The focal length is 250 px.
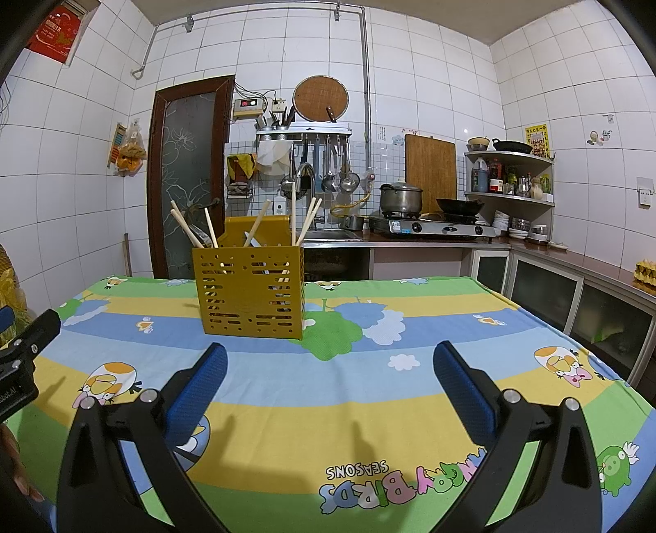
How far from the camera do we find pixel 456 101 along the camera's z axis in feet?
4.979

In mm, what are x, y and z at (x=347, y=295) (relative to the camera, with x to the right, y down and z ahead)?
(37, 53, 504)

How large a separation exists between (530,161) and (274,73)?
1.936 meters

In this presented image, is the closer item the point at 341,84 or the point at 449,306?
the point at 449,306

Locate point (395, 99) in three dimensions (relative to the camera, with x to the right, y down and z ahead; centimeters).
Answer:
(47.9, -122.5, 147.6)

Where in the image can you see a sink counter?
[328, 236]

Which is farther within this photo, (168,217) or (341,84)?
(168,217)

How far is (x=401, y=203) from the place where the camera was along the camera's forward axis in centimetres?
127.4

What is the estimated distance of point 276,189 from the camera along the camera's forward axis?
59.69 inches

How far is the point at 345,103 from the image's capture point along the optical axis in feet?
4.696

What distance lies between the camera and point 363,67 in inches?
54.50

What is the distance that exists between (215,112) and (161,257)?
109.6cm

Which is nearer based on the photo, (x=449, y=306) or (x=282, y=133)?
(x=449, y=306)

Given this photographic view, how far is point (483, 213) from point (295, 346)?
1971 millimetres

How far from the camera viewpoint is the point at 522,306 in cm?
117.2

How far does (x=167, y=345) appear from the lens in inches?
11.59

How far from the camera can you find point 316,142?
1.439 meters

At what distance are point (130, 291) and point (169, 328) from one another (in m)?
0.268
